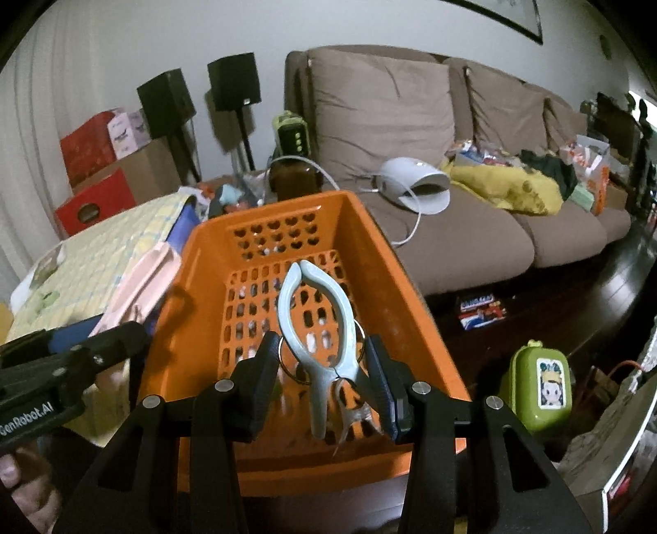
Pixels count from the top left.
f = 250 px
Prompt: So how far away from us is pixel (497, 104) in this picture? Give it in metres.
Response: 0.708

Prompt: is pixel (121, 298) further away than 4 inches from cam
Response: yes

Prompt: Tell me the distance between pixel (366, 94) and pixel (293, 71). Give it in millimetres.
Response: 372

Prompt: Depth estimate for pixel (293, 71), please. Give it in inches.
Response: 31.2

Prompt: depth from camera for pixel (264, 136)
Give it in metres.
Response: 1.007

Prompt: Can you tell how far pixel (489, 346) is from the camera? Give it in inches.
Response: 27.3

